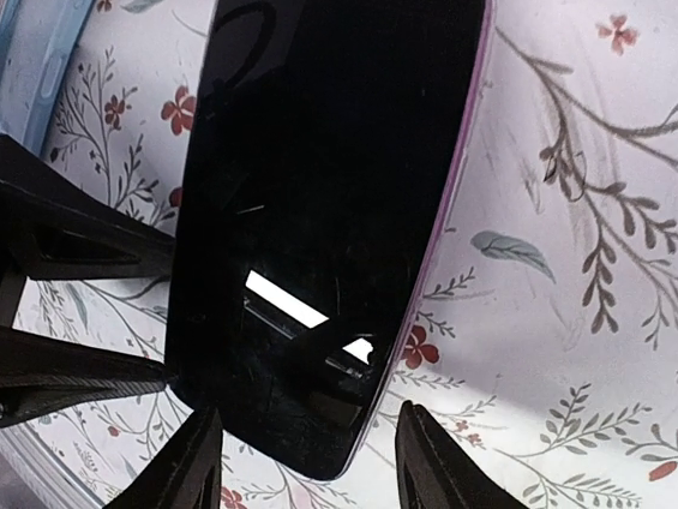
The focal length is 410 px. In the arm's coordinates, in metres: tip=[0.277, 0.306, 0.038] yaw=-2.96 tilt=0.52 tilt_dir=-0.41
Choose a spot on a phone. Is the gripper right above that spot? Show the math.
Phone: at (341, 70)
Going straight down, the gripper lands at: (325, 404)
Offset right in the image ≈ 0.005 m
Offset up in the image ≈ 0.084 m
Image right, in the arm's axes = (cos(yaw), sin(yaw)) = (cos(-2.96), sin(-2.96)) = (-0.984, -0.181)
Image up, in the arm's axes = (-sin(yaw), cos(yaw)) = (0.181, -0.984)
Move = offset right * image right + offset up * image up = 0.005 * (-0.984, -0.181) + 0.084 * (0.181, -0.984) = (0.010, -0.084) m
Target = tip + move = (0.277, 0.306) + (0.010, -0.084) = (0.287, 0.222) m
Length of the move = sqrt(0.010^2 + (-0.084)^2) = 0.085 m
Lined up (within 0.02 m)? 0.085 >= 0.02, so no
